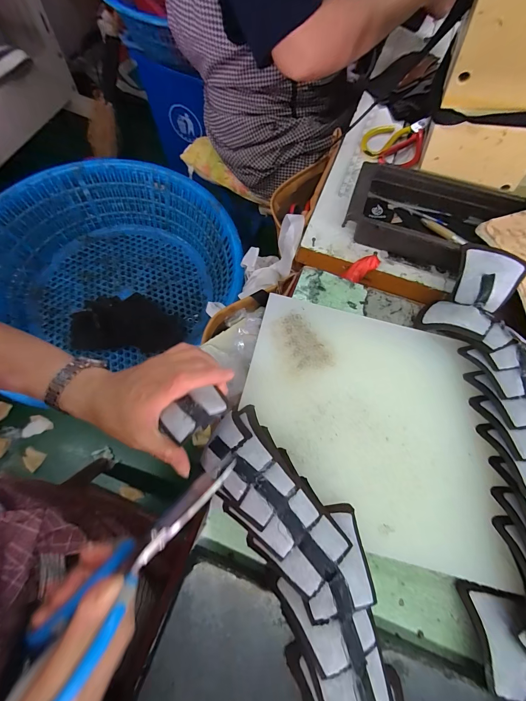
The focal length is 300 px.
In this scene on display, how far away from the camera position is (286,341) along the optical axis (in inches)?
13.90

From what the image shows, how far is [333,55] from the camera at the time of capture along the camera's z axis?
0.490 m

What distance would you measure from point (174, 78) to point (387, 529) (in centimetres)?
143.4

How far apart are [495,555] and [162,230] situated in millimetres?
837

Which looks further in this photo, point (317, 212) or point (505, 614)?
point (317, 212)

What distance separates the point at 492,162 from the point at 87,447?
123.9cm

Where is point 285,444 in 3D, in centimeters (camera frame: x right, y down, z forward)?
(2.3, 9.8, 31.1)

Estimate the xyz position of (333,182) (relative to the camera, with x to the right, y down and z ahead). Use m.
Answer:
(0.118, -0.282, 0.498)

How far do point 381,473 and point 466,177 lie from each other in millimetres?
429

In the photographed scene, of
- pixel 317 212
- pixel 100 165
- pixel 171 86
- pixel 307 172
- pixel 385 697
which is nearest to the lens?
pixel 385 697

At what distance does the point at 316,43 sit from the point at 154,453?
24.89 inches

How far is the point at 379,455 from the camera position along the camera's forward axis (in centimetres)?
31.6

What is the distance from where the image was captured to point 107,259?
28.43 inches

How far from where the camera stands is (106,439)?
3.358ft

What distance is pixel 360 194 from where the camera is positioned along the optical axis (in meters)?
0.411

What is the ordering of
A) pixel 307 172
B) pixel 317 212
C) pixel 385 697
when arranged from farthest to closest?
pixel 307 172 > pixel 317 212 > pixel 385 697

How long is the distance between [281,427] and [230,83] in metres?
0.766

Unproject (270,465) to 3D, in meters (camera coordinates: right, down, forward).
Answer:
(0.006, 0.100, 0.258)

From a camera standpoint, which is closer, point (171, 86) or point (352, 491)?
point (352, 491)

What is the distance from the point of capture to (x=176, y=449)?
0.837ft

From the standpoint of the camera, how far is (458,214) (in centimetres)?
45.7

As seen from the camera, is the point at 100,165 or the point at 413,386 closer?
the point at 413,386

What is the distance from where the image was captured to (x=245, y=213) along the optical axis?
4.448ft
